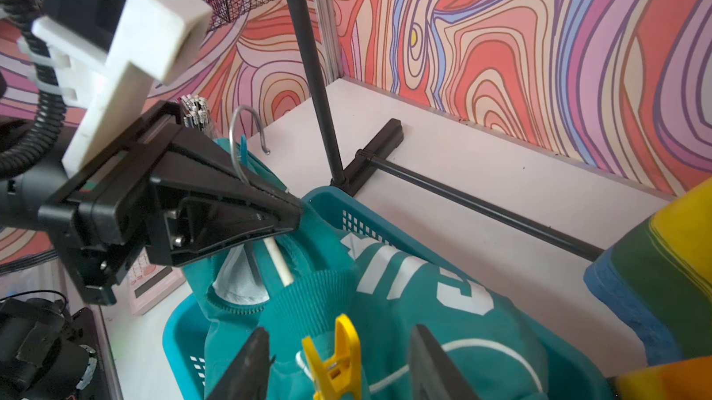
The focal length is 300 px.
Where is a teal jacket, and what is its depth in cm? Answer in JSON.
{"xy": [462, 318], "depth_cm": 19.2}
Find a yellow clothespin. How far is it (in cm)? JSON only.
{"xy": [329, 394], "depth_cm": 11.5}
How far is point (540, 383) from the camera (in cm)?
16.6
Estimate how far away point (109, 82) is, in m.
0.12
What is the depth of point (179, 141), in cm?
16.8
